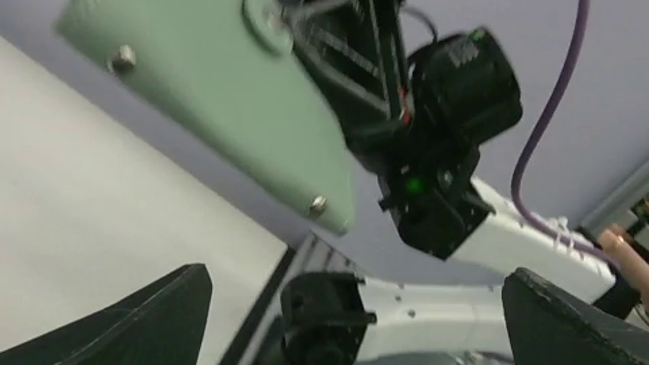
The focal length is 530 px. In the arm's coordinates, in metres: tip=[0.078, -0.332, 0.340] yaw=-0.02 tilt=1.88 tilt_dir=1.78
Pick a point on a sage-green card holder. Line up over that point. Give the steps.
Sage-green card holder: at (166, 10)
Spot straight below the gripper: below the picture
Offset right in the picture ≈ -0.079 m
Offset up in the picture ≈ 0.023 m
Picture right, in the arm's axes = (cos(yaw), sin(yaw)) = (cos(-0.02), sin(-0.02)) = (1.000, -0.020)
Picture up, in the arm's axes = (-sin(yaw), cos(yaw)) = (0.020, 1.000)
Move = offset right * picture right + offset up * picture up = -0.079 * (1.000, -0.020) + 0.023 * (0.020, 1.000) = (-0.079, 0.025) m
Target = tip + move = (0.078, -0.332) + (-0.079, 0.025) = (-0.001, -0.307) m
Length of the move = sqrt((-0.079)^2 + 0.025^2) = 0.083 m
Already lined up (within 0.02 m)? 0.083 >= 0.02, so no
